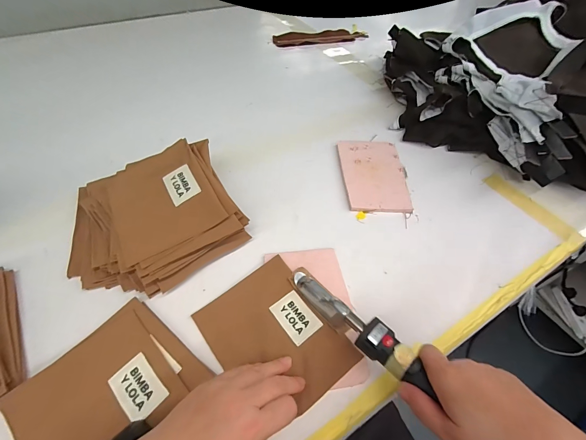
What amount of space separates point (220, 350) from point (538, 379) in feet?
4.262

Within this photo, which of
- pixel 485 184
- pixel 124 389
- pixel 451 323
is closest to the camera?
pixel 124 389

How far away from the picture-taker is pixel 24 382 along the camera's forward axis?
311 mm

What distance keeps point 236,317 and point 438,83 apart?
1.939 feet

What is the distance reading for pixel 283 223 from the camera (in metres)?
0.463

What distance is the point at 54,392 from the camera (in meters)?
0.307

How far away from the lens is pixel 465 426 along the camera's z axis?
23.5 cm

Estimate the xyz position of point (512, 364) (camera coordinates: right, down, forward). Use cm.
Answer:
(83.7, 55.0, 112.7)

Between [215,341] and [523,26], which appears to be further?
[523,26]

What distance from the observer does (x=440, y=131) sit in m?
0.581

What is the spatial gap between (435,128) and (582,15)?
921mm

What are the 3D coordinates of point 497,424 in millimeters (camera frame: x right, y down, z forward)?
(157, 157, 228)

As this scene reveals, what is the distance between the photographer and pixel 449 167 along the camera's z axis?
1.894 ft

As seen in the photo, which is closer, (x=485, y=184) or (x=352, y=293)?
(x=352, y=293)

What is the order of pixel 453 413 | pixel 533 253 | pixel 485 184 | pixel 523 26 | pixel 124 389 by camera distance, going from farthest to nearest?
pixel 523 26 > pixel 485 184 > pixel 533 253 > pixel 124 389 > pixel 453 413

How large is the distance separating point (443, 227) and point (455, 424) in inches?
11.95

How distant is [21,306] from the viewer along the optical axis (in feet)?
1.209

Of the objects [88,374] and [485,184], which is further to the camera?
[485,184]

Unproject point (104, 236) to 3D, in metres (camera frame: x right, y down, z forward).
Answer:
(-0.257, 0.023, 0.404)

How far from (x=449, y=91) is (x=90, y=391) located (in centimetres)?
73.4

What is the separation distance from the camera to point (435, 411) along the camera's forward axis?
0.845 ft

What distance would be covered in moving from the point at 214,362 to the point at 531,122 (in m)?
0.594

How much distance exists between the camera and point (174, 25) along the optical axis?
892mm
